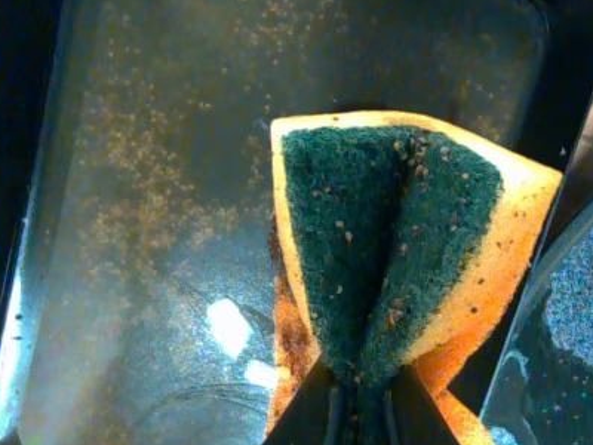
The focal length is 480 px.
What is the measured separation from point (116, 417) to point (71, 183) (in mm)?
98

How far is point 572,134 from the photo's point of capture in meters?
0.138

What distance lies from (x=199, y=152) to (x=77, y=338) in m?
0.091

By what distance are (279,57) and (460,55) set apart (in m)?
0.067

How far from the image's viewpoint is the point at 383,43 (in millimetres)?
172

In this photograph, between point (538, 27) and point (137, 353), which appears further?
point (137, 353)

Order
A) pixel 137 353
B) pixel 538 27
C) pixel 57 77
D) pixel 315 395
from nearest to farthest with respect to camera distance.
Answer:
pixel 315 395, pixel 538 27, pixel 57 77, pixel 137 353

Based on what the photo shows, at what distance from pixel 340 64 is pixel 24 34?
0.105m

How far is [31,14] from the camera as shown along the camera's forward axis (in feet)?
0.550

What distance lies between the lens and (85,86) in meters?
0.187

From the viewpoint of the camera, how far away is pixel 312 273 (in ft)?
0.276

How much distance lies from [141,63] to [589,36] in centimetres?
15.5

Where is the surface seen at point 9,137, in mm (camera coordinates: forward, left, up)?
(177, 97, 29)

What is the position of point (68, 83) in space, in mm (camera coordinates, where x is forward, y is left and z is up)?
(187, 82, 51)

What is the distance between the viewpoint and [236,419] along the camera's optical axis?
208 millimetres

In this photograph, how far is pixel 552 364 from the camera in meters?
0.189

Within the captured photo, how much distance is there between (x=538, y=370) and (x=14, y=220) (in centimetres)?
21.2

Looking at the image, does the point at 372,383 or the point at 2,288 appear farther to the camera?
the point at 2,288

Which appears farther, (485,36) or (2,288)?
(2,288)

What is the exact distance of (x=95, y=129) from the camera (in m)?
0.190

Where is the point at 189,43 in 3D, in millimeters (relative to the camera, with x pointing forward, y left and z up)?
(180, 38, 65)

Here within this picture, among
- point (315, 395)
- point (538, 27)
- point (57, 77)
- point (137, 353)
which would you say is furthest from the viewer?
point (137, 353)

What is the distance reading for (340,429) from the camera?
0.242ft
